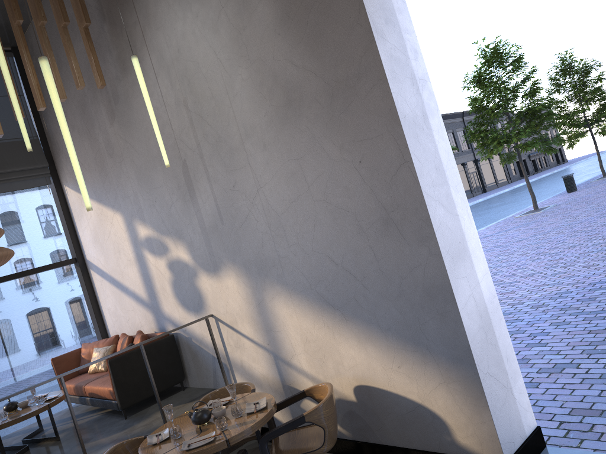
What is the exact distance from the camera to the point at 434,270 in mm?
3473

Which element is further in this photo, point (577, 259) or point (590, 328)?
point (577, 259)

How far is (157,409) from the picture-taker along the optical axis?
5809mm

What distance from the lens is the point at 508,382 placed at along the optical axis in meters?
3.61

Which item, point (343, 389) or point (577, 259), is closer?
point (343, 389)

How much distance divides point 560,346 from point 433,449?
260 cm

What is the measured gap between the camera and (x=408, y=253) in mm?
3598

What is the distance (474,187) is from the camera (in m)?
48.7

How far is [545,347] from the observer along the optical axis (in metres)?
5.77

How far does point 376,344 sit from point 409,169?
1398 millimetres

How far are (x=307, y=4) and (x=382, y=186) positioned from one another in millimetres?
1413

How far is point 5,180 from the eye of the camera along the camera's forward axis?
24.6 ft

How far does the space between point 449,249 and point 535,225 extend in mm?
13863

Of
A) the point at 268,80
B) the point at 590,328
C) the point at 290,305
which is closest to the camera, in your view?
the point at 268,80

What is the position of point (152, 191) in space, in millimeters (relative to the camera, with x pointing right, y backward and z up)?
(-1708, -5975, 401)

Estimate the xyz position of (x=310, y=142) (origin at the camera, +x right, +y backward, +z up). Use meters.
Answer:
(0.06, -4.03, 0.65)

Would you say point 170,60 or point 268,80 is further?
point 170,60

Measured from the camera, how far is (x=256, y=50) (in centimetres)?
423

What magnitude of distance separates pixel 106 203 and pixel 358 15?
4.70 metres

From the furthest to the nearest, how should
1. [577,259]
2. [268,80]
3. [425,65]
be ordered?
[577,259] > [268,80] > [425,65]

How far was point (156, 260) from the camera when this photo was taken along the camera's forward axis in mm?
6286

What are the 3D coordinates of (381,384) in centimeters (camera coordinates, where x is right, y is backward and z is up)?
(61, -406, -122)

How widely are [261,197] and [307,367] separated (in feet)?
5.14
